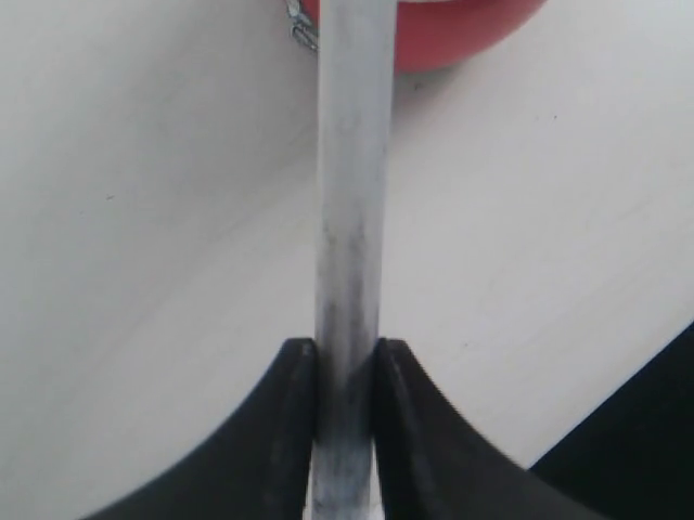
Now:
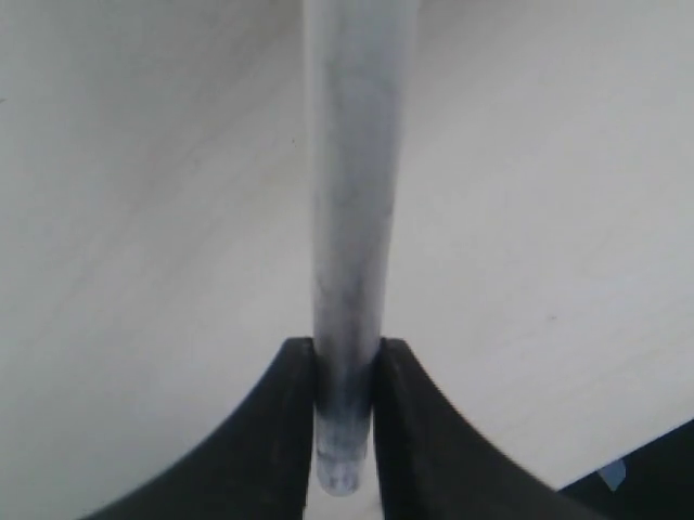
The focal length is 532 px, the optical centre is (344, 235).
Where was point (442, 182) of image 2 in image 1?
[390, 251]
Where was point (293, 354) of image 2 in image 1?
on the gripper
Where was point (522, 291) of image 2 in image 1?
[444, 326]
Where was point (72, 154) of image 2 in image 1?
[156, 233]
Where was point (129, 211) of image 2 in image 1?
[186, 272]
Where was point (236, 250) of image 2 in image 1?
[256, 299]
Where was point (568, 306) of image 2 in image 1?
[475, 336]
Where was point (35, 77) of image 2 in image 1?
[144, 186]
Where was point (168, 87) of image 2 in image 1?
[226, 192]
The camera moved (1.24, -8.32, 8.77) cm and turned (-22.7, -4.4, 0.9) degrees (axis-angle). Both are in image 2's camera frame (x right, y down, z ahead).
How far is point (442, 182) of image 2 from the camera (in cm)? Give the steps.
Same point in image 1: (390, 251)
Lens distortion: small
Without the rotation = (390, 251) rotated by (22.7, 4.4, -0.9) degrees = (435, 29)
Shift in y = 29 - 182 = -153 px
Pixels from centre = 29 - 235 = -206 px
Depth = (focal length · move down - pixels from centre · move ahead) / shift = (532 · (-8.32) - (-206) · 8.77) / (-153) = (-4426.24 - (-1806.62)) / (-153) = -2619.62 / (-153) = 17.1 cm
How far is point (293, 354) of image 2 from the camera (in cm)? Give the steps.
Same point in image 1: it moves with the camera, so can't triangulate
Depth ≈ 10.5 cm
